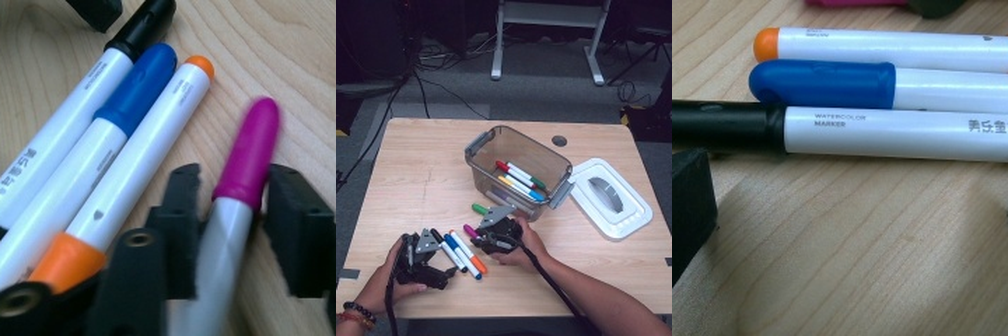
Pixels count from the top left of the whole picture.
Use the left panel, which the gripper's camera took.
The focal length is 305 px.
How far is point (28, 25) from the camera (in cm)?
15.8
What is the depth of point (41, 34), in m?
0.156
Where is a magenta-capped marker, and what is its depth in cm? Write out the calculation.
Pixel: (255, 147)
Edges: (233, 145), (270, 157)
Apparent span = √((270 − 233)² + (157 − 145)²) = 39 px
Real span ≈ 1.2 cm
Distance from the camera = focal length × real span ÷ apparent span = 305 × 1.2 ÷ 39 = 9.4 cm
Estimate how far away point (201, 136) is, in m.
0.127
